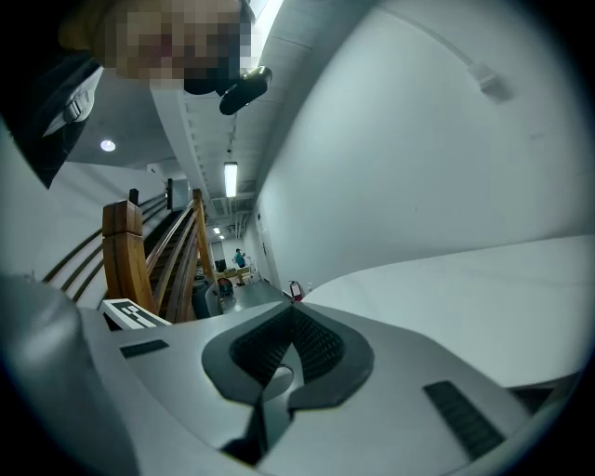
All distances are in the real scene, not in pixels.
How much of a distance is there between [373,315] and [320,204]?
98.4cm

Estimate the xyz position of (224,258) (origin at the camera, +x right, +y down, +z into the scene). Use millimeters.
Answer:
(-2520, 789, 4559)

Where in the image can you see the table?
[466,288]

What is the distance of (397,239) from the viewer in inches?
23.97

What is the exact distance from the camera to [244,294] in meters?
3.20

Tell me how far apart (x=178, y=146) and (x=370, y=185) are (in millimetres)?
2042

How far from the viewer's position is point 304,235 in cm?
148.7

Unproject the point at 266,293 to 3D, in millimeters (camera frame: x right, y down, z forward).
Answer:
(-690, 1289, 3013)

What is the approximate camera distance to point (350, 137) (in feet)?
2.34

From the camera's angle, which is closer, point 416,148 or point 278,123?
point 416,148

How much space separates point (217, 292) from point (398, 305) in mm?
2312

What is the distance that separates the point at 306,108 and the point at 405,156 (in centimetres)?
101.2

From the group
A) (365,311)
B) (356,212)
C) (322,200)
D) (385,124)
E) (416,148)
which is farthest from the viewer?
(322,200)

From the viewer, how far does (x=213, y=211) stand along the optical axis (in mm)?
3566

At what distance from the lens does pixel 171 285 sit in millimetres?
906

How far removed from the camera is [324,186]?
1.04 m

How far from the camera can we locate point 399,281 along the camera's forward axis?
1.214 ft

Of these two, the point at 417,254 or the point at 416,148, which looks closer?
the point at 416,148
